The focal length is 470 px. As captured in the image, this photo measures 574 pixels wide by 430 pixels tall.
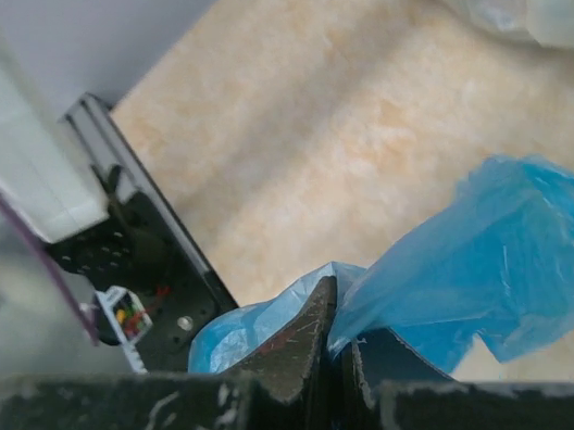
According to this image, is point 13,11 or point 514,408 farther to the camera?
point 13,11

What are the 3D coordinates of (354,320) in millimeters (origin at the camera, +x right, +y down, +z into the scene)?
(15, 23, 102)

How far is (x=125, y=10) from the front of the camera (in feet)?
2.158

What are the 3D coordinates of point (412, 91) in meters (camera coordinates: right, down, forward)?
(0.126, -0.124, 0.459)

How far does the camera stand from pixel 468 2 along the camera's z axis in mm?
375

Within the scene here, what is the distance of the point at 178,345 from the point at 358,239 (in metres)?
0.210

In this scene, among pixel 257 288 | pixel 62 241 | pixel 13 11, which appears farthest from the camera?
pixel 13 11

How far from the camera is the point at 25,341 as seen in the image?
0.615 metres

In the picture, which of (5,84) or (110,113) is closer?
(5,84)

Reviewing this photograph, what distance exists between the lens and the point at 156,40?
705 mm

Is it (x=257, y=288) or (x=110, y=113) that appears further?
(x=110, y=113)

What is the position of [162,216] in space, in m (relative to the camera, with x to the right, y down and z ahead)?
(-0.139, 0.002, 0.562)

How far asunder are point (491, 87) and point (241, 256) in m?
0.299

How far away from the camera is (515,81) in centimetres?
41.0

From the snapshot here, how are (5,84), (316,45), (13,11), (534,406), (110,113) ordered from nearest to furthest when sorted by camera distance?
(534,406) < (5,84) < (316,45) < (13,11) < (110,113)

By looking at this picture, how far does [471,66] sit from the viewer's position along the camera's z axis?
0.436 meters

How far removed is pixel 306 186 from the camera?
487 millimetres

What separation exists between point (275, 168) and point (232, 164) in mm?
58

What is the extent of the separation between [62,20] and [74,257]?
0.361 meters

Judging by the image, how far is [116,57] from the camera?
69.4cm

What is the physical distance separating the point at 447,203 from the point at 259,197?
0.660 feet

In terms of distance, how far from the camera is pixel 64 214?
0.394 meters

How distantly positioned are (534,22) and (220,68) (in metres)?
0.385
